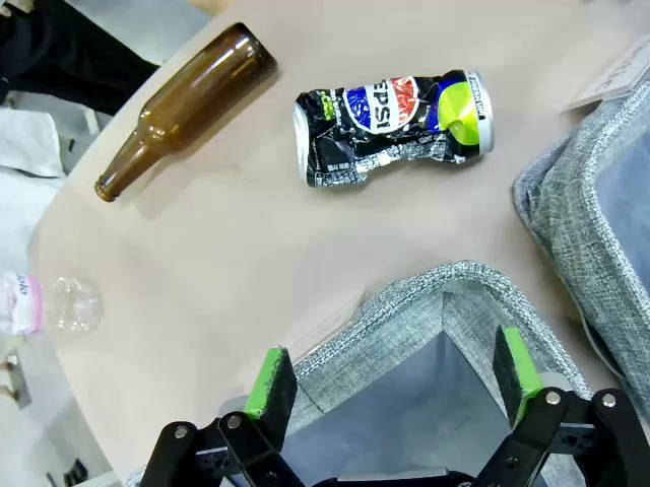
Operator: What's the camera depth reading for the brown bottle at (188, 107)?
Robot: Looks like 25.8cm.
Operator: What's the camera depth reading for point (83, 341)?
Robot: Looks like 32.6cm.
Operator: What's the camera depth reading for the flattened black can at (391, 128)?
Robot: Looks like 21.3cm.
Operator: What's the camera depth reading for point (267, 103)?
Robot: Looks like 28.4cm.
